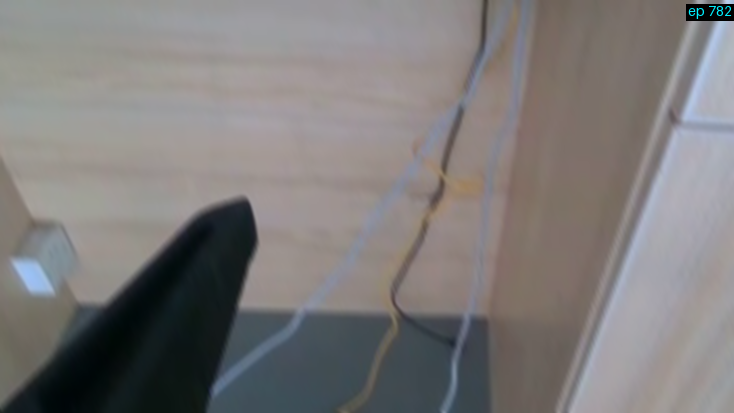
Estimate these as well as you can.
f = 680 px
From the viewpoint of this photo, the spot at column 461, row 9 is 87 centimeters away.
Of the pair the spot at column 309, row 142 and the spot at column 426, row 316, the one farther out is the spot at column 426, row 316.
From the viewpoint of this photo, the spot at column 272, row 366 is 123 centimeters away.
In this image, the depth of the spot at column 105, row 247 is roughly 124 centimeters.
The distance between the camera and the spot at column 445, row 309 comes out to 125 centimeters.
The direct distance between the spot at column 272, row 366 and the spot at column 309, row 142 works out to 42 centimeters.
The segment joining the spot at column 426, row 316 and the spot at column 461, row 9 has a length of 60 centimeters.
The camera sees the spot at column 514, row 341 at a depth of 89 centimeters.
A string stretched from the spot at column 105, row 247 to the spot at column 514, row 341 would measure 73 centimeters.
